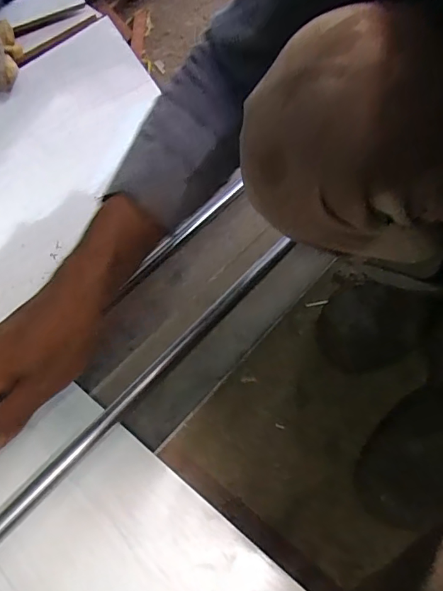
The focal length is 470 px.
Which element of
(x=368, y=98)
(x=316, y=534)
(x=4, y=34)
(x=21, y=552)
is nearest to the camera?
(x=368, y=98)

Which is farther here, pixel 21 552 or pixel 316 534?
pixel 316 534

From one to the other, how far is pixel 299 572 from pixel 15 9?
805 millimetres

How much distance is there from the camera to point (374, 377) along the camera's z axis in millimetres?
623

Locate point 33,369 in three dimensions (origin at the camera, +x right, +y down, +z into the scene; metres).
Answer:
(-0.138, 0.054, 0.320)

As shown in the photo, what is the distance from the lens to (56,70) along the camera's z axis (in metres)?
0.663

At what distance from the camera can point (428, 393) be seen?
2.024 ft

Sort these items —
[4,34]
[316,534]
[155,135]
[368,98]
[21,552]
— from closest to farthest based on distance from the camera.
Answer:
[368,98] < [155,135] < [21,552] < [316,534] < [4,34]

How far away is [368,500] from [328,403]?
0.393 ft

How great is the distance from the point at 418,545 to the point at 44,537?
1.359 ft

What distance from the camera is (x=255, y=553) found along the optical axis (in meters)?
0.470

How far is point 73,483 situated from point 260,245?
392 mm

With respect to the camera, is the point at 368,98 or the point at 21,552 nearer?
the point at 368,98

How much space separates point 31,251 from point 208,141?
338 millimetres

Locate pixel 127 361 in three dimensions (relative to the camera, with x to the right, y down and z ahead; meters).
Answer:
(-0.118, 0.082, 0.559)

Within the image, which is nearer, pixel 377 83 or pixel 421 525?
pixel 377 83

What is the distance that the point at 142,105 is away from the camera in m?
0.740

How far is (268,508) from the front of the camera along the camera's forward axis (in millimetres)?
542

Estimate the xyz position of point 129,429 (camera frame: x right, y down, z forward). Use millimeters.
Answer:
(-105, 152, 508)

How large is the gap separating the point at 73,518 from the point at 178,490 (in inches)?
4.46

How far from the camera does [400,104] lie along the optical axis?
0.817 ft

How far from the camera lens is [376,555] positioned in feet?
1.759

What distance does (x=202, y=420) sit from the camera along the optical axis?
1.861ft
